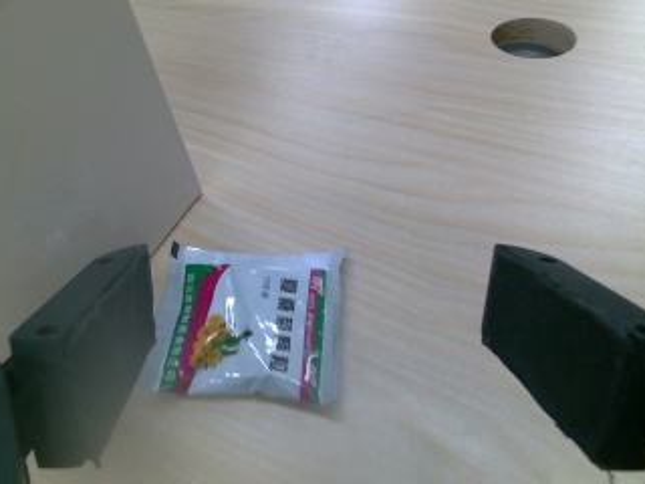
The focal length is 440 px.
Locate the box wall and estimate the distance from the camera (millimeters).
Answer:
[25, 142], 131 millimeters

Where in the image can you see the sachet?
(252,323)

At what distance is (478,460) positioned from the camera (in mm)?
149

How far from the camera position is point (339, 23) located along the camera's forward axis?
326 millimetres

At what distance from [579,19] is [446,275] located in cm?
22.6

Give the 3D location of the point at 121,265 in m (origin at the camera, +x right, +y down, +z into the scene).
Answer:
(-0.041, 0.005, 0.086)

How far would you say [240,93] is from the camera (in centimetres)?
28.3

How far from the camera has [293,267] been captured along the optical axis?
7.55 inches

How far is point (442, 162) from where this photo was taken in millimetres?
233

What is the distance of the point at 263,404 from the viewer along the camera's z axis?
6.40 inches

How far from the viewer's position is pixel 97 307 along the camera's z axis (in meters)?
0.07

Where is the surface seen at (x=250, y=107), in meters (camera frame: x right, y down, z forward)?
(-0.045, -0.084, 0.272)

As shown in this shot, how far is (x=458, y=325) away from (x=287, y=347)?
68mm

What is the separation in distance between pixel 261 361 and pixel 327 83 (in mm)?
190

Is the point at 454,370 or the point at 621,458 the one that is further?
the point at 454,370

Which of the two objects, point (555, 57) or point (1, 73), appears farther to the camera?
point (555, 57)

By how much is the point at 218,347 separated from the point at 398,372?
0.227 ft

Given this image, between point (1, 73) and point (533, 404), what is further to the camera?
point (533, 404)

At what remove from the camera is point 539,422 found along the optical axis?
156 millimetres
